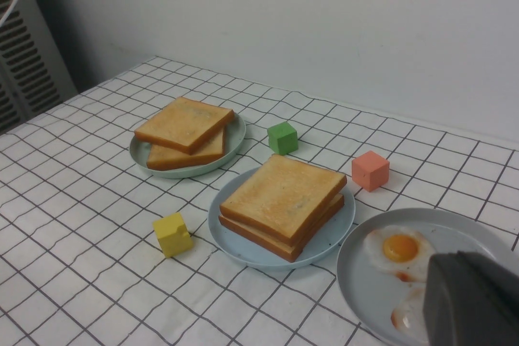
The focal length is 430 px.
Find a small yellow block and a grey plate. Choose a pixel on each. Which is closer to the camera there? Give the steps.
Small yellow block: at (175, 241), depth ≈ 52.1 cm
Grey plate: at (374, 291), depth ≈ 45.9 cm
Depths: 45.9 < 52.1
Closer: grey plate
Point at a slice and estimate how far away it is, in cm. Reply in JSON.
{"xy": [188, 123], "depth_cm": 70.0}
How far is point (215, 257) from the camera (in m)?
0.522
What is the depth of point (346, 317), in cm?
44.2
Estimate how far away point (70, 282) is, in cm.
51.8
